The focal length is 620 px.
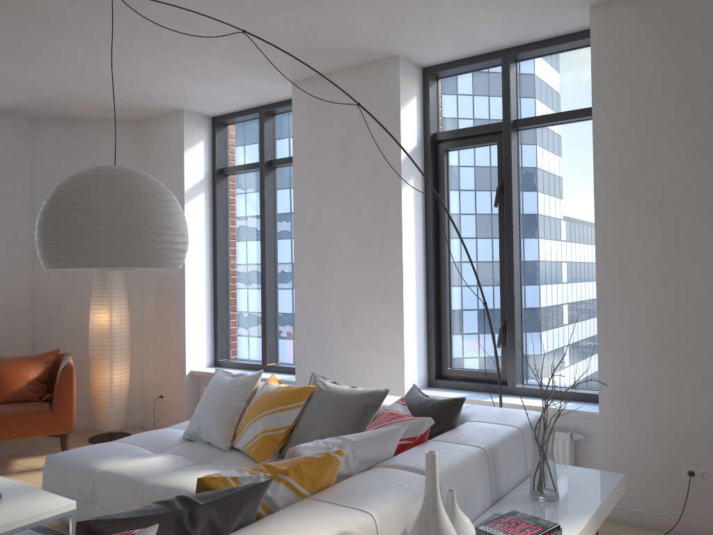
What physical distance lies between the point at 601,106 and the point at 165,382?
438 centimetres

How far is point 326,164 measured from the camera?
4741 millimetres

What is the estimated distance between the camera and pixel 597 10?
3.62 metres

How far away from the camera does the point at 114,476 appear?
127 inches

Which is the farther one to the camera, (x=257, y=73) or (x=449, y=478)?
(x=257, y=73)

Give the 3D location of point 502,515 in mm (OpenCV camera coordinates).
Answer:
(523, 888, 2215)

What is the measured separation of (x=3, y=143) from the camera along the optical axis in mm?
5657

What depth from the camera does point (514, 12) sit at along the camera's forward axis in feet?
12.2

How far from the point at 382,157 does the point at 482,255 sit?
1017 millimetres

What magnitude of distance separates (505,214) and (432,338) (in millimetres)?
1054

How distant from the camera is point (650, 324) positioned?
11.3 ft

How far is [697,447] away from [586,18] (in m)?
2.58

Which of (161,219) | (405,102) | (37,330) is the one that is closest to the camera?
(161,219)

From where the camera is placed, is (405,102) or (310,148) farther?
(310,148)

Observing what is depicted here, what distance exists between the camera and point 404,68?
4.43 metres

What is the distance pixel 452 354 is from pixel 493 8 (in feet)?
7.87

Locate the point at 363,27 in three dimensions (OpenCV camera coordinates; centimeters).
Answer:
(5, -152, 390)

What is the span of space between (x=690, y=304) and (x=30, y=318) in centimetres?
548

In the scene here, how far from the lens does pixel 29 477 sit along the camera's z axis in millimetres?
4510

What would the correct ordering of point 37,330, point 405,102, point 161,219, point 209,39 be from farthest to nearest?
point 37,330 → point 405,102 → point 209,39 → point 161,219

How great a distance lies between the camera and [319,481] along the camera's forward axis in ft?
6.59

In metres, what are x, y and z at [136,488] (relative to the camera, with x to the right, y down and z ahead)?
(-1.10, 1.11, 3.10)
